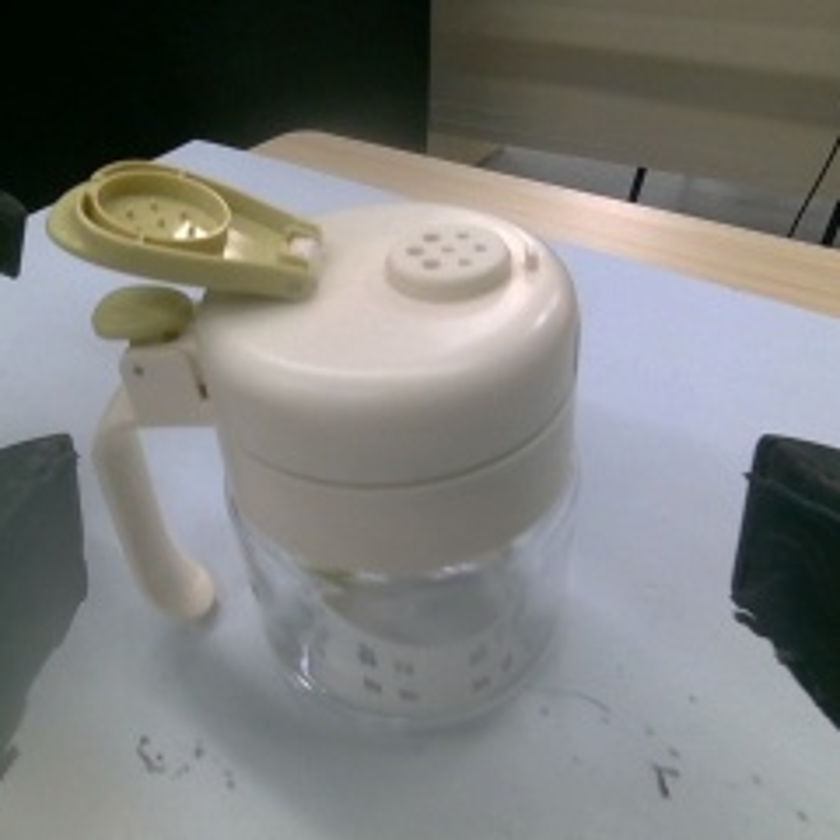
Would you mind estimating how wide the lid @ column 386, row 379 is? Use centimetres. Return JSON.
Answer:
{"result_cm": 7.2}
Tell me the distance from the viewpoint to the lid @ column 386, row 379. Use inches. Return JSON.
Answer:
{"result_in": 5.1}
